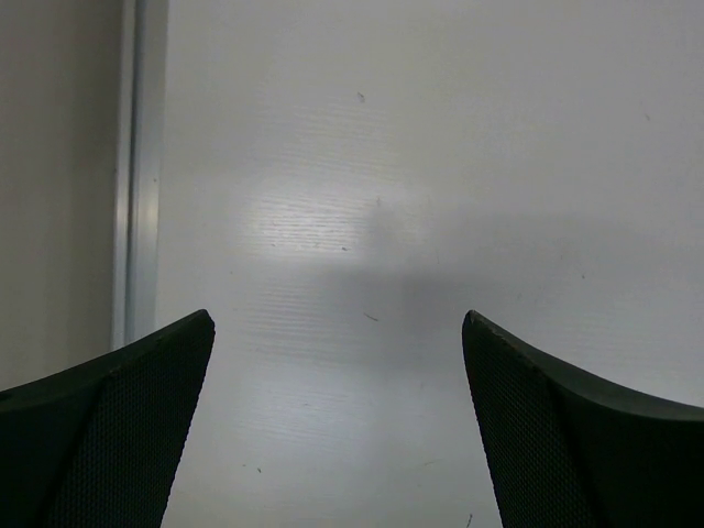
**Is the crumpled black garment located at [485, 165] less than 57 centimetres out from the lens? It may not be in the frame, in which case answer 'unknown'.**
unknown

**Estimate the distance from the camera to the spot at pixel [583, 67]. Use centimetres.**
31.8 centimetres

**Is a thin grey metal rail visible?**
yes

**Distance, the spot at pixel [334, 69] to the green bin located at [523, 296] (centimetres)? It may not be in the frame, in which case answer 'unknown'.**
unknown

